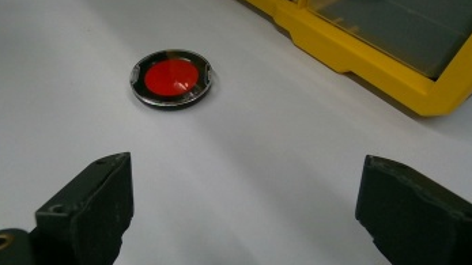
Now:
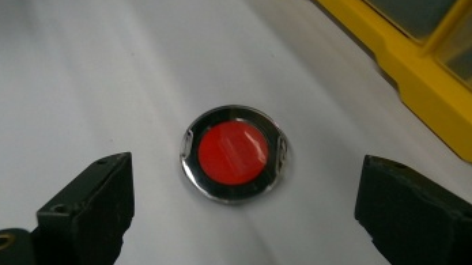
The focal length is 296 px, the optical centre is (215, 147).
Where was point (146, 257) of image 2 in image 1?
[102, 152]
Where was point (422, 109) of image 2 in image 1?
[306, 44]
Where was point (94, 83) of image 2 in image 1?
[54, 49]
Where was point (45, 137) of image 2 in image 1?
[9, 86]
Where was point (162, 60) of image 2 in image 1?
[113, 32]
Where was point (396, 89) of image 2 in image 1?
[289, 37]
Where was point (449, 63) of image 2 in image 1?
[318, 11]
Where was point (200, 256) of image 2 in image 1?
[149, 146]
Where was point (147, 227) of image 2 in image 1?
[103, 133]
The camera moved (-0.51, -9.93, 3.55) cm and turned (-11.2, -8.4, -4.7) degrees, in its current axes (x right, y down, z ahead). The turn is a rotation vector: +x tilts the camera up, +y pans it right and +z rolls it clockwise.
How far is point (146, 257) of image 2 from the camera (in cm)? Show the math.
Same point in image 1: (102, 152)
Lens distortion: small
Corrected for the turn = (102, 152) rotated by (11.2, 8.4, 4.7) degrees = (150, 87)
Parallax in y = 87 - 257 = -170 px
Pixels from centre = 87 - 147 = -60 px
Depth = (focal length * move down - pixels from centre * move ahead) / parallax = (296 * (-9.93) - (-60) * 3.55) / (-170) = (-2939.28 - (-213)) / (-170) = -2726.28 / (-170) = 16.0 cm
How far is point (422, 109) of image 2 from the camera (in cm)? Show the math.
Same point in image 1: (306, 44)
Lens distortion: small
Corrected for the turn = (306, 44) rotated by (11.2, 8.4, 4.7) degrees = (380, -25)
Parallax in y = -25 - 109 = -134 px
Pixels from centre = -25 - 147 = -172 px
Depth = (focal length * move down - pixels from centre * move ahead) / parallax = (296 * (-9.93) - (-172) * 3.55) / (-134) = (-2939.28 - (-610.6)) / (-134) = -2328.68 / (-134) = 17.4 cm
